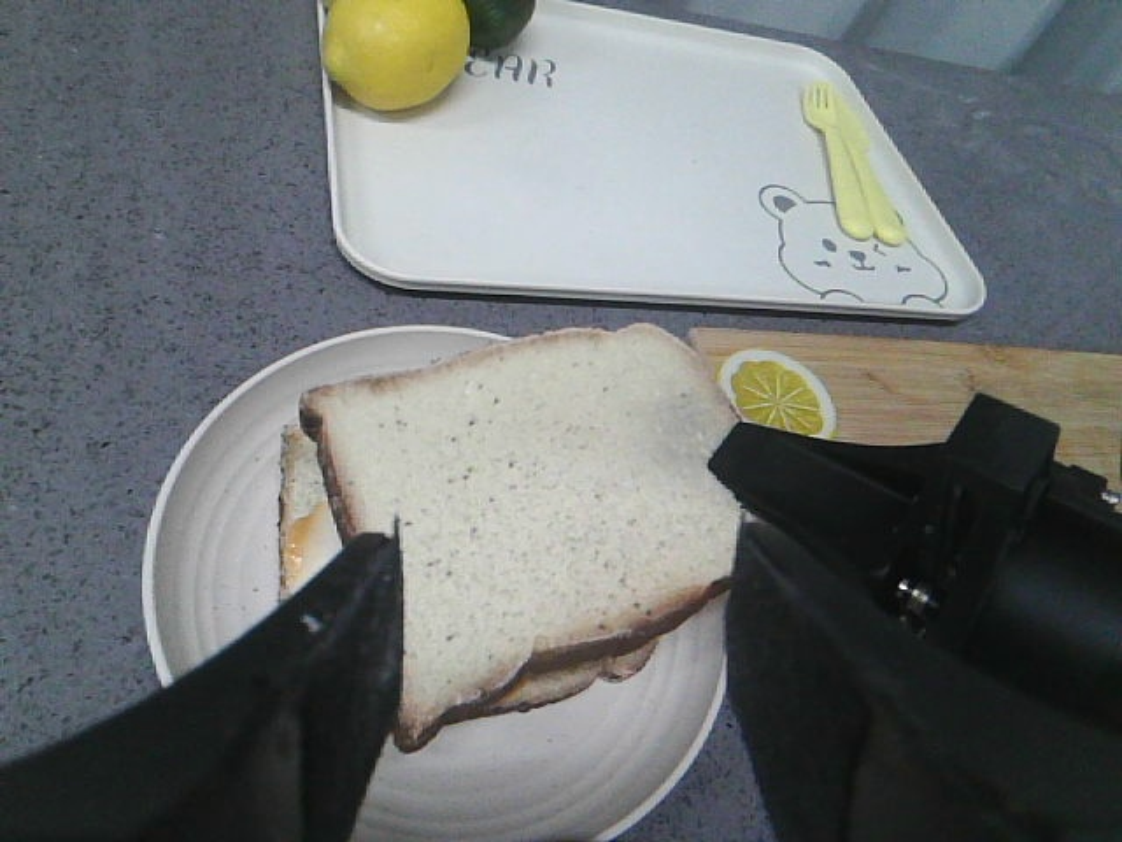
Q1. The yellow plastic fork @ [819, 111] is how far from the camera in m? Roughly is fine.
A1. ~0.59 meters.

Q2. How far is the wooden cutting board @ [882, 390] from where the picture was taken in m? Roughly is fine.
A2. ~0.42 meters.

